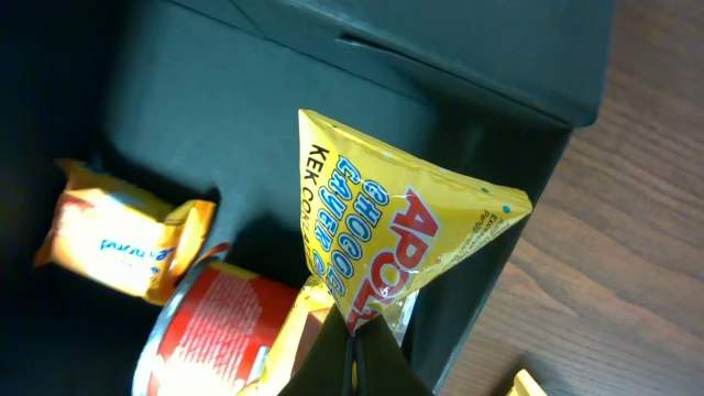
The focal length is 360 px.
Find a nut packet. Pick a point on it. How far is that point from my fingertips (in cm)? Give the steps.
Where the fingertips would meet: pixel (347, 327), depth ≈ 9.5 cm
Nut packet: pixel (125, 240), depth ≈ 17.2 cm
Ahead = object depth - fingertip depth = 17.2 - 9.5 = 7.7 cm
Right of the fingertips ≈ -10.8 cm
Down from the fingertips ≈ -1.3 cm
Straight-line distance = √(ahead² + right² + down²) = √(7.7² + (-10.8)² + (-1.3)²) = 13.3 cm
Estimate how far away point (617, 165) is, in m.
0.189
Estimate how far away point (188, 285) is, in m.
0.150
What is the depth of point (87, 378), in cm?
16.2
